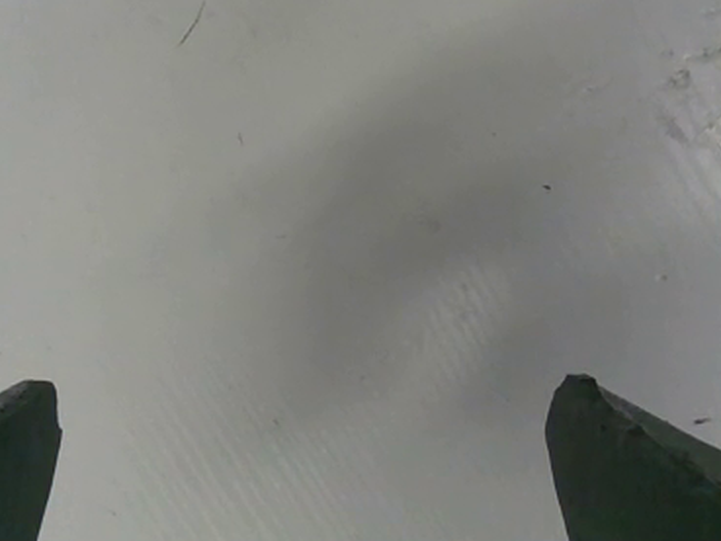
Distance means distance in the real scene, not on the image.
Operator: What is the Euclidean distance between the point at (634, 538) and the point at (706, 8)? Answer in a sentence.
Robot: The real-world distance between the point at (634, 538) and the point at (706, 8) is approximately 14.3 cm.
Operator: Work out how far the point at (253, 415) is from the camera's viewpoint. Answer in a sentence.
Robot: Relative to the camera, the point at (253, 415) sits at a depth of 25.4 cm.
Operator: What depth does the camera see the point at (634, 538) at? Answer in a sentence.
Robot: Looking through the camera, the point at (634, 538) is about 11.3 cm away.
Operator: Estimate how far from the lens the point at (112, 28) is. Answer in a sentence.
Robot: The point at (112, 28) has a depth from the camera of 25.1 cm.
